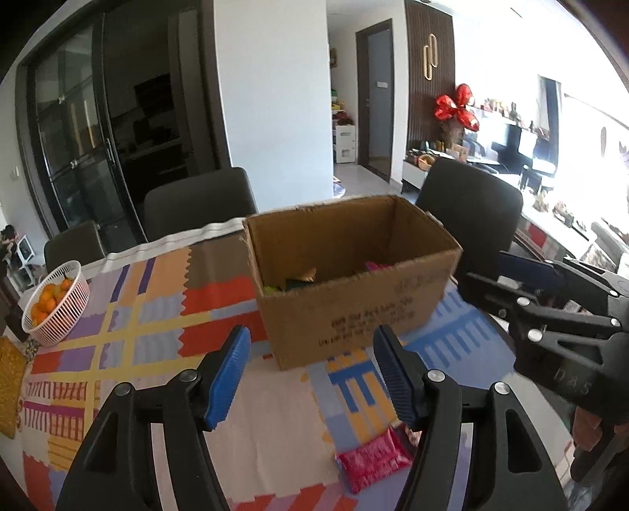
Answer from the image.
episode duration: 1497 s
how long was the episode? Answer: 1497 s
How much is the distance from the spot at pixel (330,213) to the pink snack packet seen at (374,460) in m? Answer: 0.315 metres or so.
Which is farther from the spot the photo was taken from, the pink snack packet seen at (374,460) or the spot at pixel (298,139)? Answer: It's the spot at pixel (298,139).
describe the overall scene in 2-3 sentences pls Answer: A table with a colourful patterned cloth stands in a bright indoor room, with an open cardboard box, a white basket of orange fruit and a shiny pink packet on it. Black gripper jaws with blue pads reach in from the bottom, and another black gripper is at the right. Dark chairs surround the table, with a doorway and a shiny red bow in the background.
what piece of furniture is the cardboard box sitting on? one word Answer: table
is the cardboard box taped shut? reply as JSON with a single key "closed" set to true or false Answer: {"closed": false}
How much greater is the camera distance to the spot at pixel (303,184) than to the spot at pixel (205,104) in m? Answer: Just about 0.400 metres.
